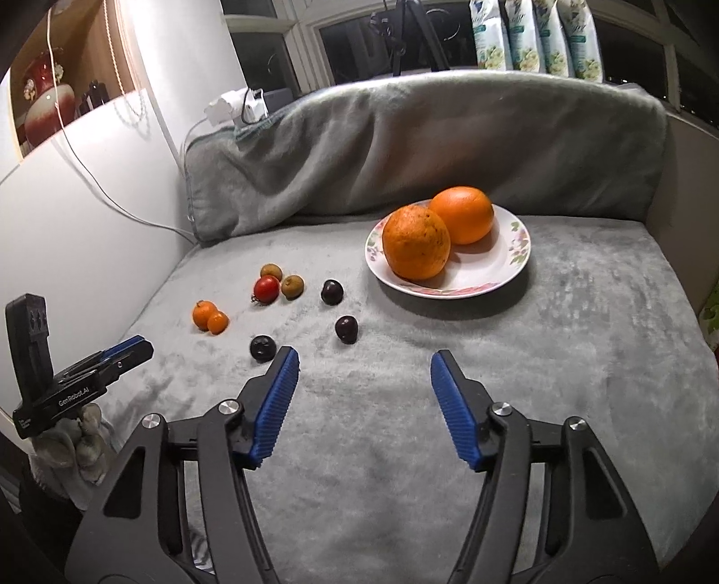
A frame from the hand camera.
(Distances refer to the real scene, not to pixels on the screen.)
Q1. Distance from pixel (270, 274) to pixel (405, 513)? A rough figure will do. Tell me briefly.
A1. About 30 centimeters, straight-line.

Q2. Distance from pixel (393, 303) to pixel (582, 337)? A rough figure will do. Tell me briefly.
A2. About 19 centimeters, straight-line.

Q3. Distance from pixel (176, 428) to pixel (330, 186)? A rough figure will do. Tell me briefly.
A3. About 37 centimeters, straight-line.

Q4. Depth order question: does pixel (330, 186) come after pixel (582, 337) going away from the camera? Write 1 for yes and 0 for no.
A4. 1

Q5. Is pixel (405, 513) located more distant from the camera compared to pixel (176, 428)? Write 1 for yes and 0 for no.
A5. 1

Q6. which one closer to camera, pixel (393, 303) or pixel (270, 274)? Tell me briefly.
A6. It's pixel (393, 303).

